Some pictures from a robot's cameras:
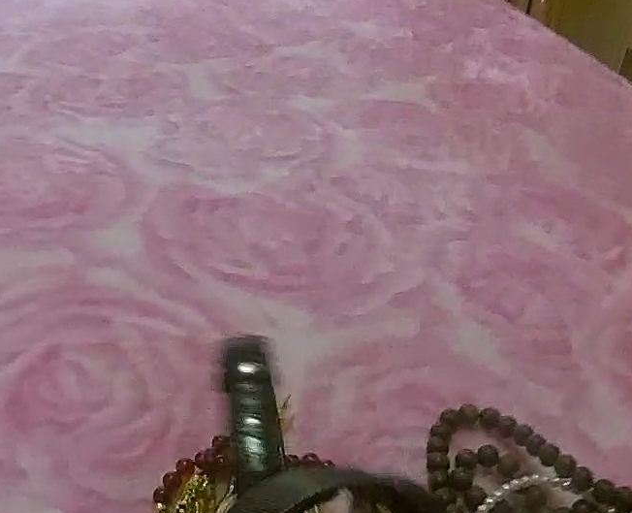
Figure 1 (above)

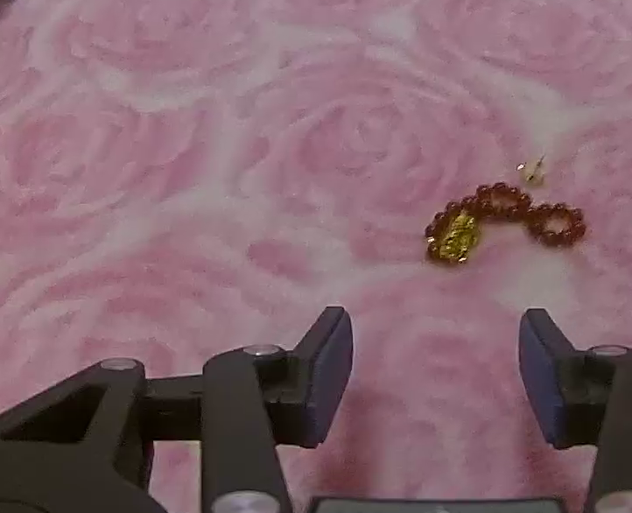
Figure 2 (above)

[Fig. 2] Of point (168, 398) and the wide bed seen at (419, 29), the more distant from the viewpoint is the wide bed seen at (419, 29).
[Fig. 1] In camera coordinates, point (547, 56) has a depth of 77 cm.
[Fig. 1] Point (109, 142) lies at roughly 44 cm from the camera.
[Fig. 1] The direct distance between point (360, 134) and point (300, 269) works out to 19 cm.
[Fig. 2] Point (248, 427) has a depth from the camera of 8 cm.
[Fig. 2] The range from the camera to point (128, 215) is 24 cm.
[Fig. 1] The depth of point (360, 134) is 50 cm.
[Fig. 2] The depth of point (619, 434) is 7 cm.
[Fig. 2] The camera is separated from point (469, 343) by 20 cm.
